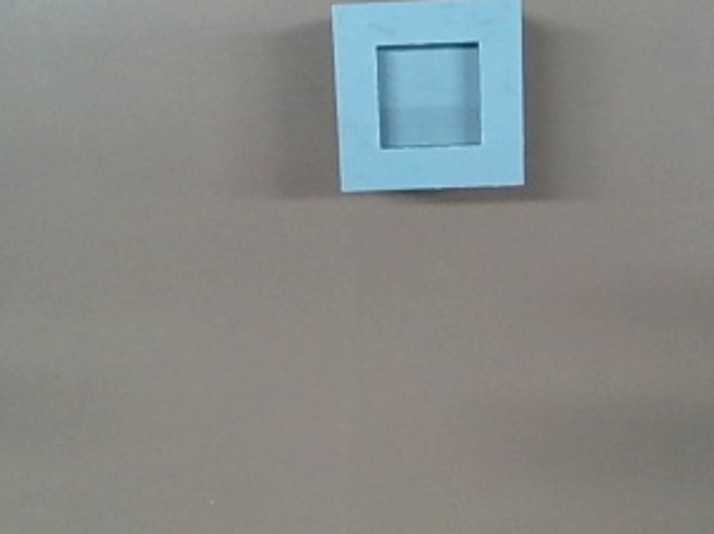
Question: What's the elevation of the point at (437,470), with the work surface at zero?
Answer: ~0mm

